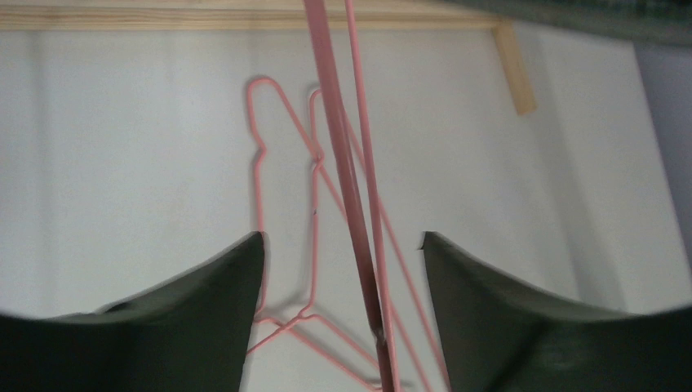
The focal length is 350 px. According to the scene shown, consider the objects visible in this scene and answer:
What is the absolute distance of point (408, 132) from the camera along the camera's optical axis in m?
0.413

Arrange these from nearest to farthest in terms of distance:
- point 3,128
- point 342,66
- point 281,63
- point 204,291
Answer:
point 204,291 < point 3,128 < point 281,63 < point 342,66

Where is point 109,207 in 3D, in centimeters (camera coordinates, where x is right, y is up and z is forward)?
(-19.3, -0.8, 28.2)

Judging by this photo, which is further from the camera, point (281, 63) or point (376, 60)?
point (376, 60)

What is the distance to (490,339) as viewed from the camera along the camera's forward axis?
77mm

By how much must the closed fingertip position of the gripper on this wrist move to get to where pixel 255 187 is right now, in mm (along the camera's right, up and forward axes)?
(-85, 27, 181)

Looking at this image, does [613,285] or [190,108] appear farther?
[613,285]

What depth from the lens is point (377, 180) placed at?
385 millimetres

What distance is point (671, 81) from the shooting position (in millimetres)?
641

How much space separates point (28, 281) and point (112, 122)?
135 millimetres

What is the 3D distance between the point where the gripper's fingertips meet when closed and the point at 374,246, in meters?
0.225

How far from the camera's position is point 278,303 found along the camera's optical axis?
12.68 inches

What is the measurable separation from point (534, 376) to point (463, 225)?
1.237ft

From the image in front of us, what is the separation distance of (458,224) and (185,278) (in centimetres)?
37.0

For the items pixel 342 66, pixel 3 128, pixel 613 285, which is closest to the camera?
pixel 3 128

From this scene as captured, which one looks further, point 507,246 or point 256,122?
point 507,246

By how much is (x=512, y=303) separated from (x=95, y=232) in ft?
1.015

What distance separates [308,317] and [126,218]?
0.586 feet

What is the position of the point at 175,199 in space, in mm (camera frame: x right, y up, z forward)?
(-150, -2, 302)

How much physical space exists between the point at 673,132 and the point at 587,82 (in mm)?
223

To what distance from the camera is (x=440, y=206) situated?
16.29 inches

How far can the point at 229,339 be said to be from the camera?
0.328ft

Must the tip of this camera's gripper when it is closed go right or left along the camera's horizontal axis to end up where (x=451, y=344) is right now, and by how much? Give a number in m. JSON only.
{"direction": "right", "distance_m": 0.033}

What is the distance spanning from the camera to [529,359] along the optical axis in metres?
0.061

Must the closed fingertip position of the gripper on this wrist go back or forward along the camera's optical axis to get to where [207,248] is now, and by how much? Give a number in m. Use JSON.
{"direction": "forward", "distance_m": 0.156}

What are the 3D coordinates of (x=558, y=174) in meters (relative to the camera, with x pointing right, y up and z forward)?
(0.308, 0.034, 0.509)

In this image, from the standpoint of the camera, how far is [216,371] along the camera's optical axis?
0.090m
